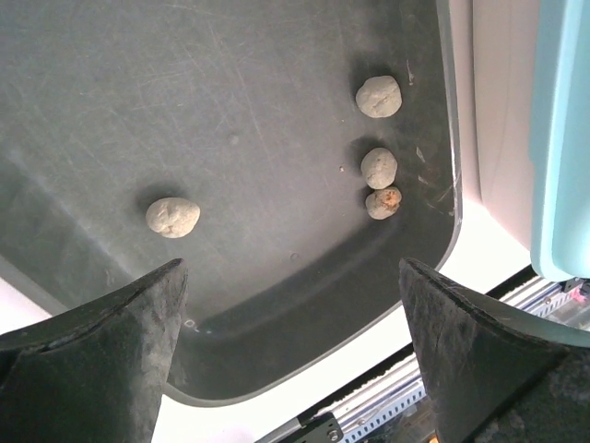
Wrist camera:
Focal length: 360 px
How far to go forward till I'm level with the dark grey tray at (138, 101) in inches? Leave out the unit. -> 4.1
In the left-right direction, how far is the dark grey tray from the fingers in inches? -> left 3.5
